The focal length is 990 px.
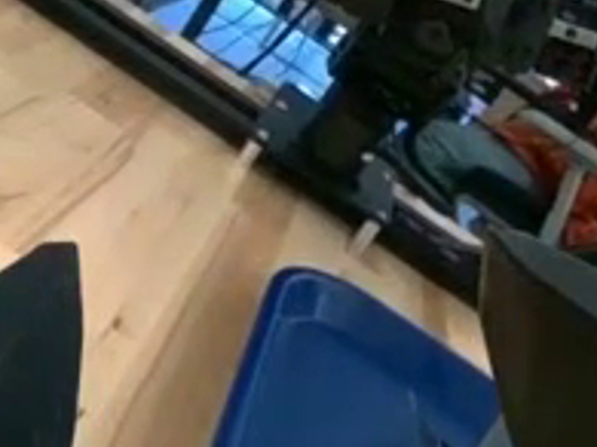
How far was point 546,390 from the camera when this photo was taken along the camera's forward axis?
0.10 m

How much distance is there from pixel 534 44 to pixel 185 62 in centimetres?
33.1

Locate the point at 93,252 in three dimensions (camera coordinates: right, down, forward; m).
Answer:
(-0.105, 0.014, 0.501)

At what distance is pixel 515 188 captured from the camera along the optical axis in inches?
94.02

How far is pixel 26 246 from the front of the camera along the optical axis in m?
0.47

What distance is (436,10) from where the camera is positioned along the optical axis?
0.60 metres

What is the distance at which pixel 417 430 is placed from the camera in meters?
0.56

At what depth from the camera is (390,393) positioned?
579 mm

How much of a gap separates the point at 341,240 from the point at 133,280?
264 millimetres

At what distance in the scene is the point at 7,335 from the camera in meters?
0.08

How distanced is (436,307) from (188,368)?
0.31 metres

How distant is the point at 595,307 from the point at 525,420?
0.054 ft

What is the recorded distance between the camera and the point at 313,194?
771 mm

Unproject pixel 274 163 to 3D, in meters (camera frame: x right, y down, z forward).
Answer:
(-0.020, -0.047, 0.756)

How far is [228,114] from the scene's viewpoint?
2.527ft

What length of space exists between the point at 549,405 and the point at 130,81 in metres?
0.68

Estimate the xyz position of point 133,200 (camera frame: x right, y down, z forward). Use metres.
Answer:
(-0.098, -0.014, 0.580)
